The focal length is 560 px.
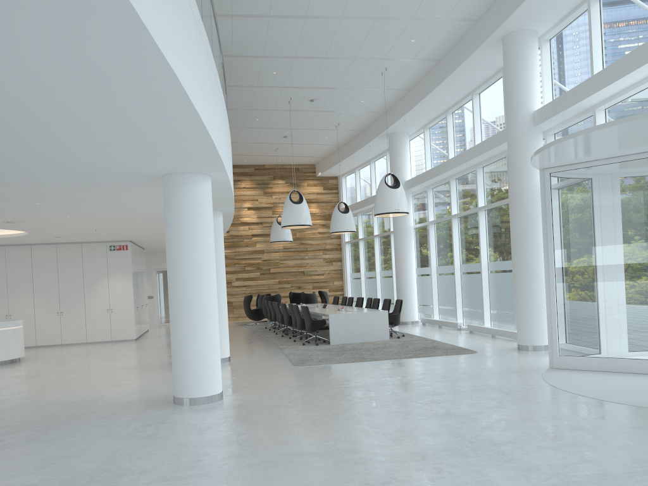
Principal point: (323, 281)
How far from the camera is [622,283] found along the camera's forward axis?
8.13m

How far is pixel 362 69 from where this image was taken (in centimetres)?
1382

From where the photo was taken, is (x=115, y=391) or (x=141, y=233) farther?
(x=141, y=233)

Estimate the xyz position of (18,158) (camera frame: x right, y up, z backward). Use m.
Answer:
(-3.39, 1.37, -6.23)

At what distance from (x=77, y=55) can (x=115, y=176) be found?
4101 mm

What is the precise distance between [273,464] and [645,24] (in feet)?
27.4

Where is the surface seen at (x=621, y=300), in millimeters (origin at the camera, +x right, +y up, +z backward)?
(4312, -276, -8144)

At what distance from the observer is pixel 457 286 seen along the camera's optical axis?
15.8 metres

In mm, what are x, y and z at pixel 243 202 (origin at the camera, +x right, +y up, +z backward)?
(-3448, 3406, -24175)

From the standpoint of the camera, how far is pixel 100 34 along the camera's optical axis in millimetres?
3324

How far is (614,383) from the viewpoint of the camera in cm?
742

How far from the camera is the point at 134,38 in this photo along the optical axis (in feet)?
11.1

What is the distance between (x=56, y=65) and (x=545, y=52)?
10.0 m

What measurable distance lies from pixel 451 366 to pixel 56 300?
12561 millimetres

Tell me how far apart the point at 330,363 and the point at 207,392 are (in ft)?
11.1

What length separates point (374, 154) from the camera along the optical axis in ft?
68.6

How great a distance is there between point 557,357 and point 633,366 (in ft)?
3.46

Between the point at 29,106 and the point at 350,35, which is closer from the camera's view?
the point at 29,106

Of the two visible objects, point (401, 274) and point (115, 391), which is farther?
point (401, 274)

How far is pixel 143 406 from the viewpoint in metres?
7.55

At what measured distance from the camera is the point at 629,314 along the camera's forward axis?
26.5 feet

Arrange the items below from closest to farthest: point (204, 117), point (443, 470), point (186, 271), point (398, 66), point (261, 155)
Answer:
point (443, 470) → point (204, 117) → point (186, 271) → point (398, 66) → point (261, 155)

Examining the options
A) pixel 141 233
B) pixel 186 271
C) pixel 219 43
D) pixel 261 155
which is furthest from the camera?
pixel 261 155
